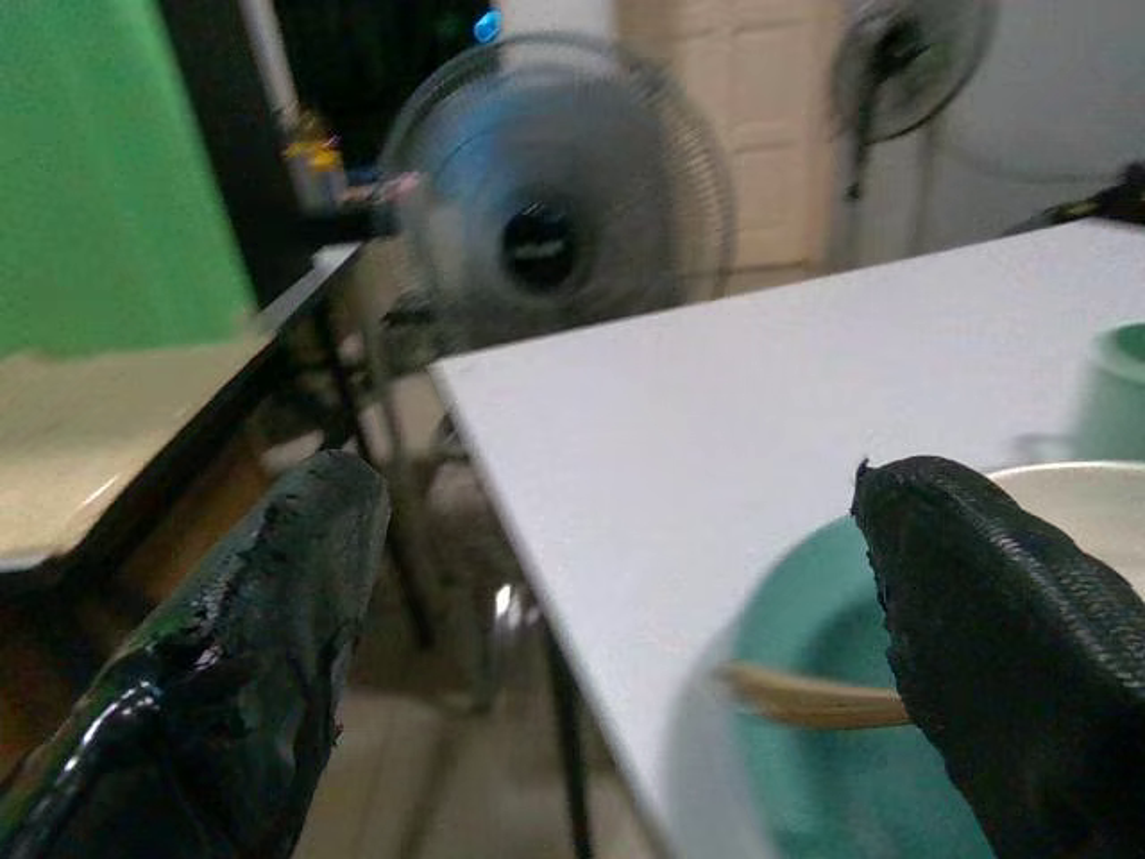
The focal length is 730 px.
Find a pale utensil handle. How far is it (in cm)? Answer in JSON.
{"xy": [816, 695], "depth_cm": 22.0}
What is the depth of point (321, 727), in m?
0.074
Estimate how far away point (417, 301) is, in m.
0.933
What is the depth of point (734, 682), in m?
0.228
